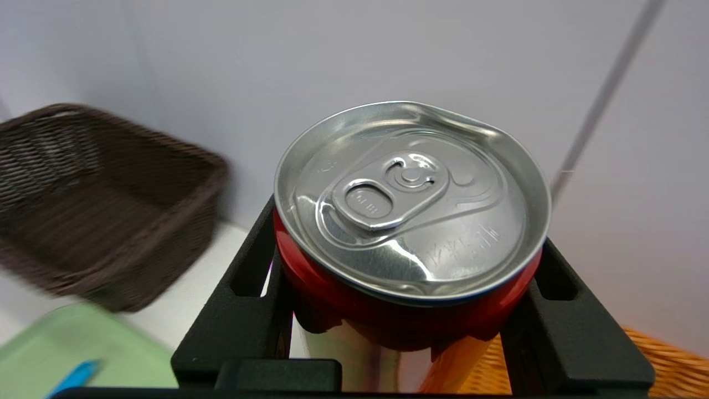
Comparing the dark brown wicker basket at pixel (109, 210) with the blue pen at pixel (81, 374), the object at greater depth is the dark brown wicker basket.
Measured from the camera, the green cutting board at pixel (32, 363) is 317 mm away.
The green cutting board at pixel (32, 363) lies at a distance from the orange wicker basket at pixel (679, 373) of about 537 mm.
